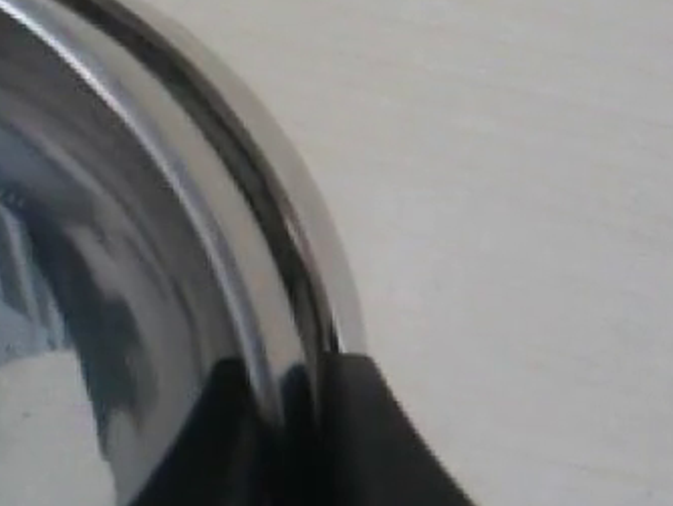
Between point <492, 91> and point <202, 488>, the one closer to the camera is point <202, 488>.
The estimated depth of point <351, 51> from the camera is 19cm.
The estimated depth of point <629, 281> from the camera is 18cm.
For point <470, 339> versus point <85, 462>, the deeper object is point <470, 339>.
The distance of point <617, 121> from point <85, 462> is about 11cm.
